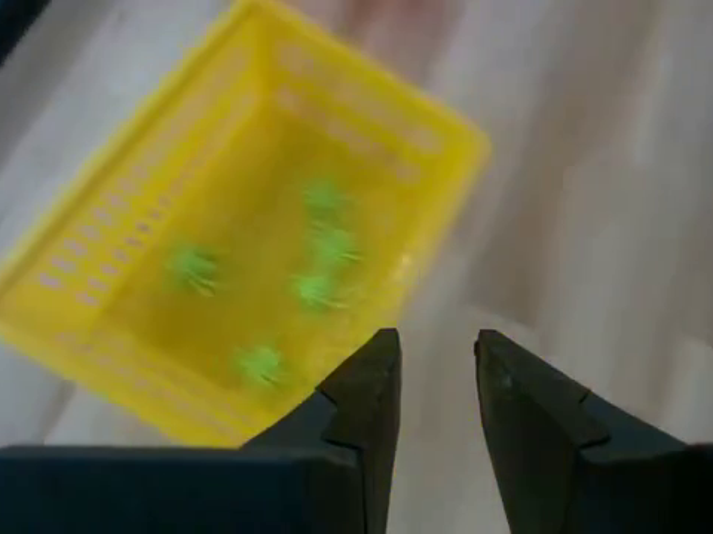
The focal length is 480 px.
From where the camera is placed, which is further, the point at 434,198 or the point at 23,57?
the point at 23,57

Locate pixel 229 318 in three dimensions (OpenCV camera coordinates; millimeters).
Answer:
(-54, 22, 213)

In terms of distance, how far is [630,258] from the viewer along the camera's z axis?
0.25m

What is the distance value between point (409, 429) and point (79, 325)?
13.9cm

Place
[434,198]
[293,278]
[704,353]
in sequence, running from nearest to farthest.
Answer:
[434,198] → [293,278] → [704,353]

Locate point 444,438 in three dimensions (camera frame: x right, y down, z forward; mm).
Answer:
(41, 78, 216)

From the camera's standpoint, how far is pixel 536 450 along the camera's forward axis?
0.230 feet

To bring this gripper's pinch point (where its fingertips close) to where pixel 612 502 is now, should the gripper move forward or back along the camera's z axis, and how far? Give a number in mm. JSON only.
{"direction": "back", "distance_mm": 58}

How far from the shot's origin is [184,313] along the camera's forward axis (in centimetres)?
21.1

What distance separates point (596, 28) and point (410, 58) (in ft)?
0.41

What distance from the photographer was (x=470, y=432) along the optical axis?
0.715 feet

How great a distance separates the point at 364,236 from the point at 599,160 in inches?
5.73

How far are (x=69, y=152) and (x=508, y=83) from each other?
0.728ft

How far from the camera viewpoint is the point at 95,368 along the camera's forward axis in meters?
0.15

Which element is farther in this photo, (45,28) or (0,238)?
(45,28)

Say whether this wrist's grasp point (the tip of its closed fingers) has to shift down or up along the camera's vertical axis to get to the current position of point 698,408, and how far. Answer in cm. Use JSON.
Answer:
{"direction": "down", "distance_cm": 5.5}

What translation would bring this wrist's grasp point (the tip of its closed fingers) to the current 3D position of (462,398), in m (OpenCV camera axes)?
(0.030, 0.042, 0.113)

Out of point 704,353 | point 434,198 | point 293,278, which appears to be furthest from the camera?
point 704,353

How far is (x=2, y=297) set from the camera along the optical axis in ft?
0.50

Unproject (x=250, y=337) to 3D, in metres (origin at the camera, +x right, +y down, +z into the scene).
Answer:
(-0.045, 0.030, 0.212)

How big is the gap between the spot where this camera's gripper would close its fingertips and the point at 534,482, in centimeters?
4.0

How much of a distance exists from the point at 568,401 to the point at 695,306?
24.0 centimetres

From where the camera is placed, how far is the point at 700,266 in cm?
25.6

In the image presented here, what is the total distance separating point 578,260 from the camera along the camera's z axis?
0.25 meters

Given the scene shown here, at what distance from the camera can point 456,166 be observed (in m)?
0.19

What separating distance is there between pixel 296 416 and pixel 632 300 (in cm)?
23.7

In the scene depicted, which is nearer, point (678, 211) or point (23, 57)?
point (23, 57)
